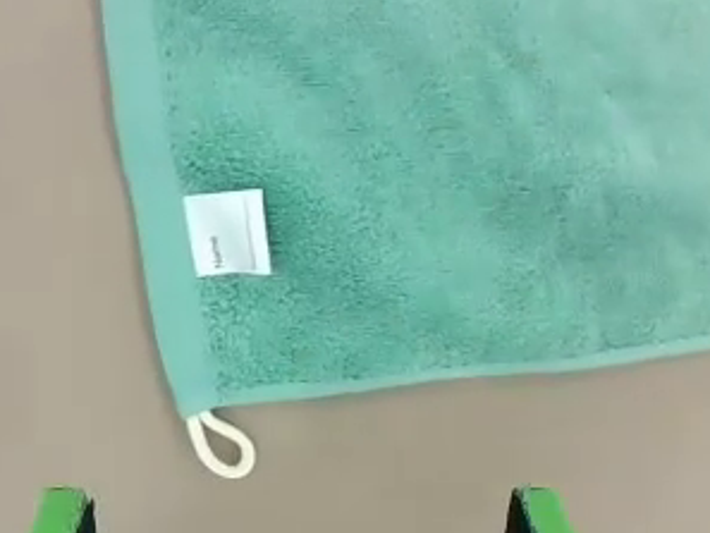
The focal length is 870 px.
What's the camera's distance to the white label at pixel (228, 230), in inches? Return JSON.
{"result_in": 12.6}

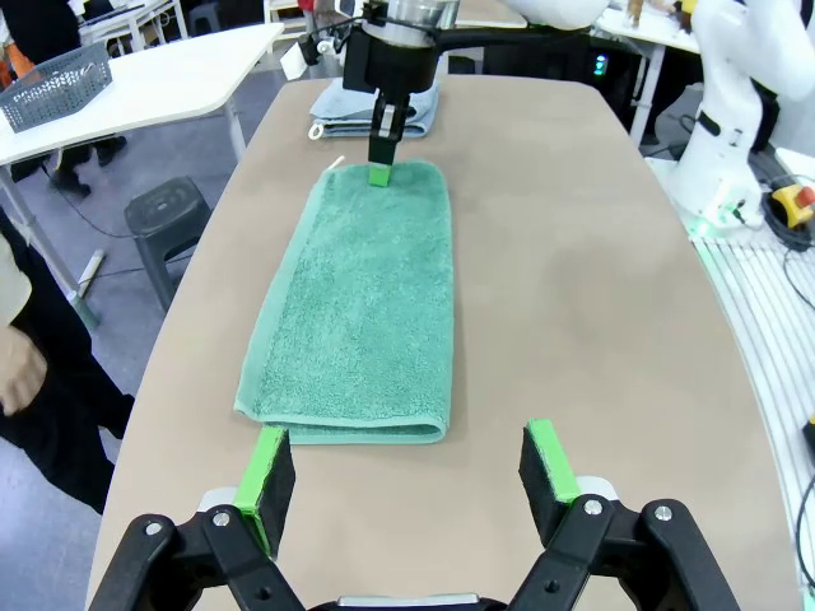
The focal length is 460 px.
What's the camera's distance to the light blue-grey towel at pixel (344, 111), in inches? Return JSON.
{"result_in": 25.5}

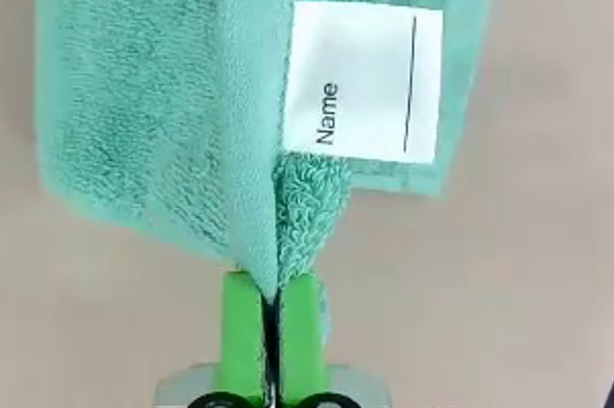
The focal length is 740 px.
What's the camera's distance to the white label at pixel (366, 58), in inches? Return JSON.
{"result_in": 5.4}

